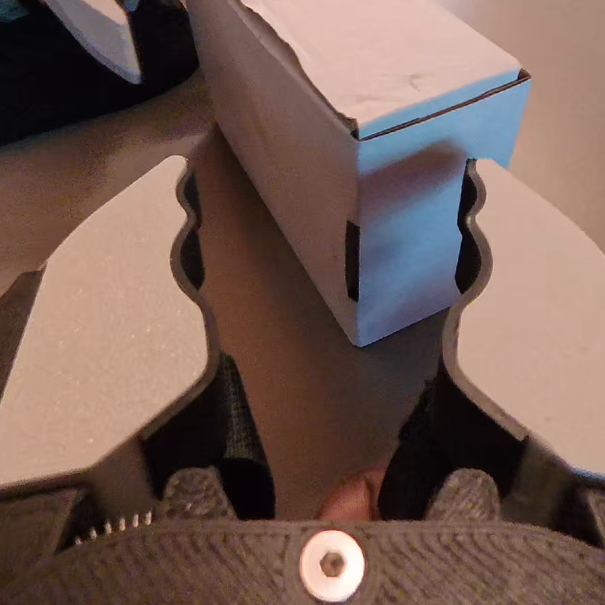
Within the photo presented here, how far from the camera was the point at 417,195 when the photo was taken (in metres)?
0.147

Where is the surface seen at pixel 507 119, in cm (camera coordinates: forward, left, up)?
(13.8, -5.7, 5.2)

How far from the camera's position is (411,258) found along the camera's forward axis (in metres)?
0.171

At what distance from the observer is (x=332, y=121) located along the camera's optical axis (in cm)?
12.8

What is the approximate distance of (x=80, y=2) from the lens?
190mm

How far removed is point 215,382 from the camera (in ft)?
0.257

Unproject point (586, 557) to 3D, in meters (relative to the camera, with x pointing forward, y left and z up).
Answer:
(0.055, -0.027, -0.023)

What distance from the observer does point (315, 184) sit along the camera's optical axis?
0.163m

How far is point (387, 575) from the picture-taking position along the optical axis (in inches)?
2.17

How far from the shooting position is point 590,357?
7.7 cm

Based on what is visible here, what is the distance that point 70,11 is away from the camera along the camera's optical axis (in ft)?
0.632
